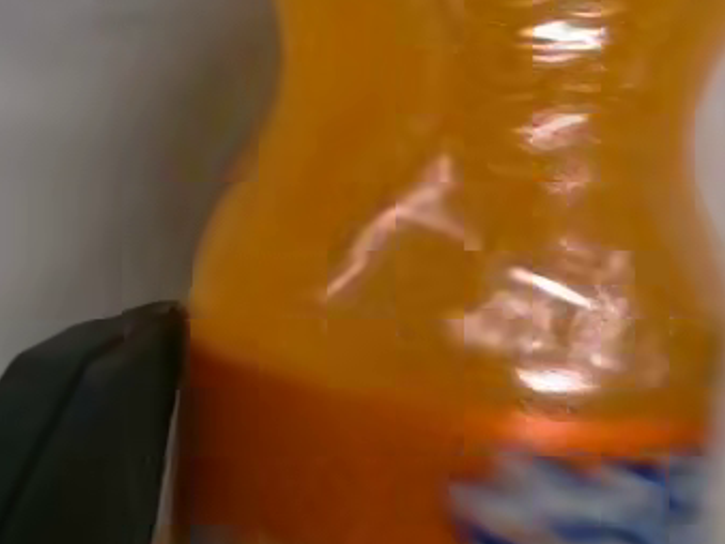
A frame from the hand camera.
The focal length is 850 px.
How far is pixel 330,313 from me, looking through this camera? 8 cm
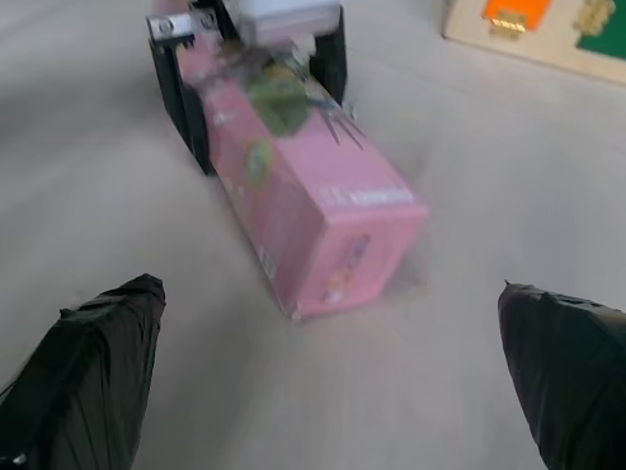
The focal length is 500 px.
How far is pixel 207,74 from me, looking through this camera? 25 cm
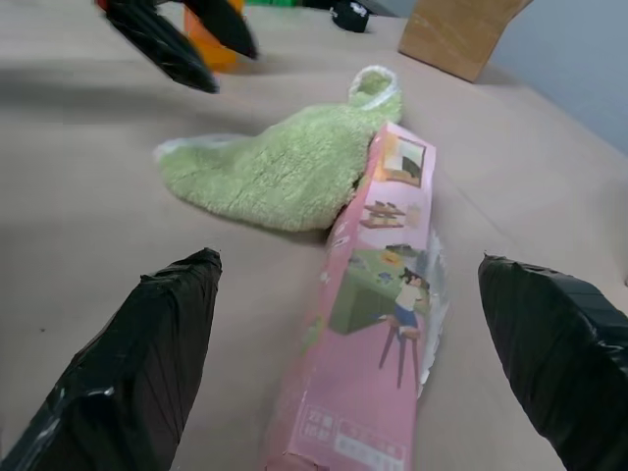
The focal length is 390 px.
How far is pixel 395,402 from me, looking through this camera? 17 cm
